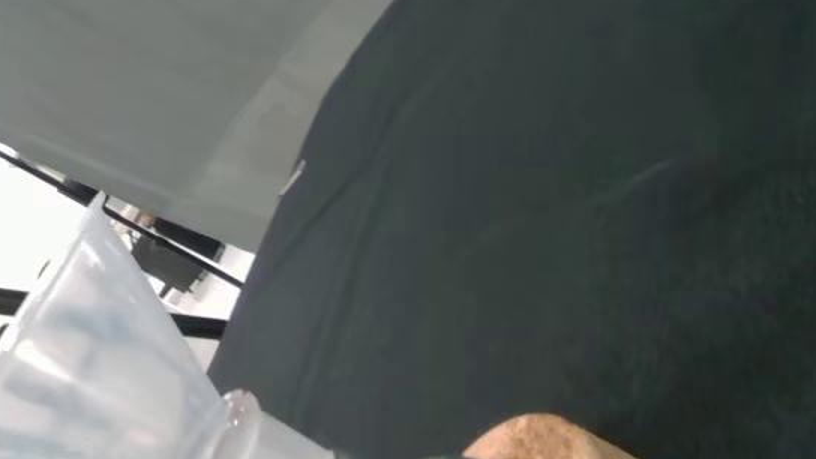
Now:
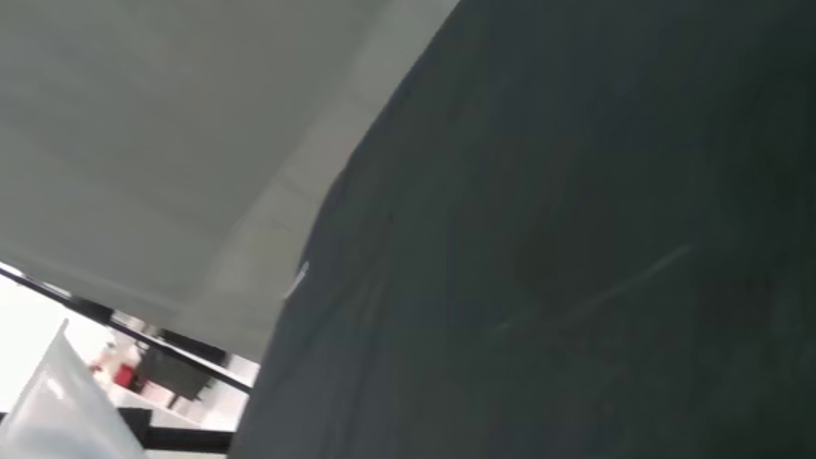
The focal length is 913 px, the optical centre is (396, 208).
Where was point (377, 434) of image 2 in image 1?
[366, 321]
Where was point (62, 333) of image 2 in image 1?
[99, 205]
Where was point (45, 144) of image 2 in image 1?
[44, 26]
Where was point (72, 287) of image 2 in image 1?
[71, 172]
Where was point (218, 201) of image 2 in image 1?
[216, 95]
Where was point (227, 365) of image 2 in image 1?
[218, 258]
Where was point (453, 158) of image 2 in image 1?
[454, 64]
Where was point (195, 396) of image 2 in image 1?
[187, 288]
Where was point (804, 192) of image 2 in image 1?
[776, 114]
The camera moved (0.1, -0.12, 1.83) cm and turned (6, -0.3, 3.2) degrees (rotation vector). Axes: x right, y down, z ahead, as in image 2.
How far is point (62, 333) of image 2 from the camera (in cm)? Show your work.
Match in image 1: (99, 205)
Lens distortion: small
Corrected for the turn = (99, 205) rotated by (-6, 0.3, -3.2) degrees = (105, 317)
Parallax in x = 105 - 62 = 43 px
Pixels from centre = 105 - 396 = -291 px
Depth = (focal length * move right - pixels from centre * move ahead) / parallax = (913 * 0.1 - (-291) * 1.83) / 43 = (91.3 - (-532.53)) / 43 = 623.83 / 43 = 14.5 cm
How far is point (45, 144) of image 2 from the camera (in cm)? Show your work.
Match in image 1: (44, 26)
Lens distortion: small
Corrected for the turn = (44, 26) rotated by (-6, 0.3, -3.2) degrees = (48, 143)
Parallax in x = 48 - 45 = 3 px, too small to triangulate
Estimated depth: about 187.3 cm
